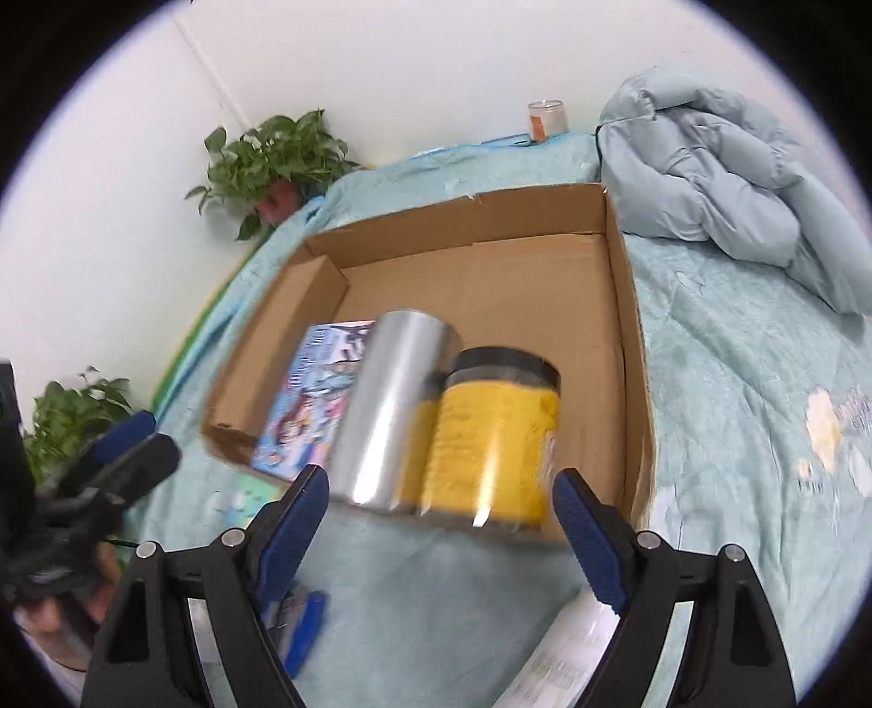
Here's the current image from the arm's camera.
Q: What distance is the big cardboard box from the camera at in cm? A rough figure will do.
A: 36 cm.
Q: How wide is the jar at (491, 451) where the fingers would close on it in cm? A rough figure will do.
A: 8 cm.
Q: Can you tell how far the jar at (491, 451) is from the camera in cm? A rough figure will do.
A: 18 cm.
